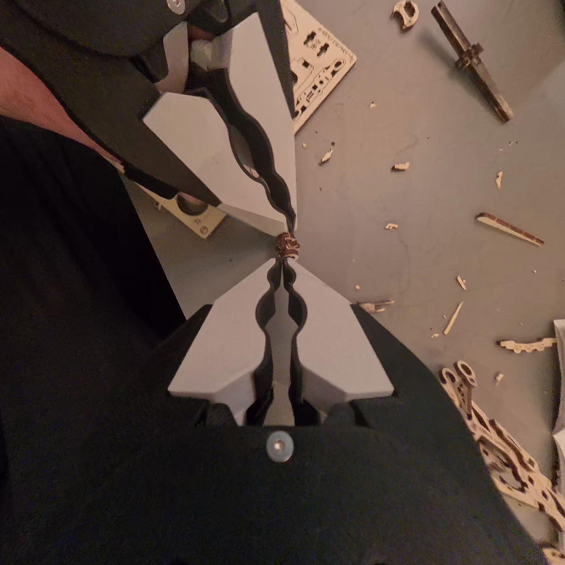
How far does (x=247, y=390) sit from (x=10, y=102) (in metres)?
0.133

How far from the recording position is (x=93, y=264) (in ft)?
0.589

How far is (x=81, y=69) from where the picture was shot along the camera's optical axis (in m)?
0.066

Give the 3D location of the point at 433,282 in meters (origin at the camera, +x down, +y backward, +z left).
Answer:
(0.000, -0.175, -0.111)

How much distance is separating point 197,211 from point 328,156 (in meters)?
0.099

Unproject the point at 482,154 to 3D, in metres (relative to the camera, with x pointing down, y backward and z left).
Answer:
(-0.093, -0.173, -0.146)

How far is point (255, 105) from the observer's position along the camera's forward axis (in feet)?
0.341

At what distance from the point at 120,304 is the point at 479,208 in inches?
11.02

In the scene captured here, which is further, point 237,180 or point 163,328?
point 163,328

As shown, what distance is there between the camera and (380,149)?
171 millimetres

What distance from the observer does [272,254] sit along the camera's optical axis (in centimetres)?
17.0

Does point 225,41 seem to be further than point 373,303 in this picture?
No

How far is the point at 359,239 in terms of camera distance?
0.172 metres

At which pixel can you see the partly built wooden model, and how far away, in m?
(495, 443), 0.145 m

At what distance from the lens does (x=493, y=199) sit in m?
0.174

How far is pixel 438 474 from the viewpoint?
0.150 ft

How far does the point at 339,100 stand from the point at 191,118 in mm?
130

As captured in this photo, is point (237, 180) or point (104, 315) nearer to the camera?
point (237, 180)
